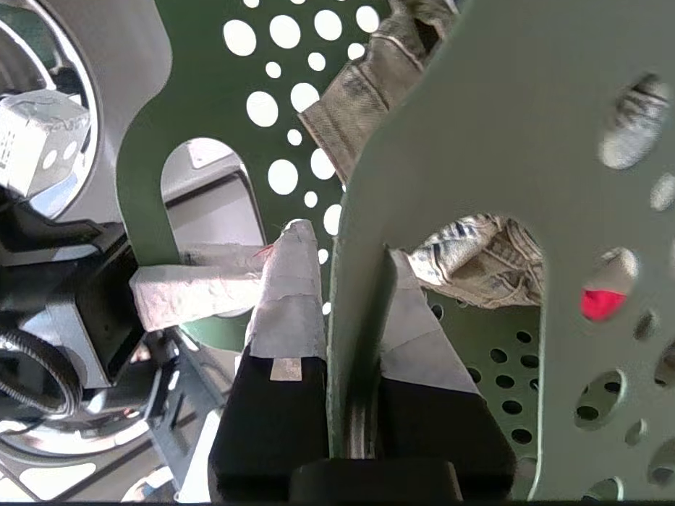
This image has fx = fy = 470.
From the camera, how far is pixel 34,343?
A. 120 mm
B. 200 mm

B

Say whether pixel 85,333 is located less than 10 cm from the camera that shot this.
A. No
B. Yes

A

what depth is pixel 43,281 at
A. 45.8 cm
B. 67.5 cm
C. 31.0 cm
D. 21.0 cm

D

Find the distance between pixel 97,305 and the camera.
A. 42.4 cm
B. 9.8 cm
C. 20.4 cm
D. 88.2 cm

C

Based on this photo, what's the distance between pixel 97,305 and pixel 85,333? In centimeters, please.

1.4 cm

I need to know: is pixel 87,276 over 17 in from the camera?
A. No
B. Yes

A

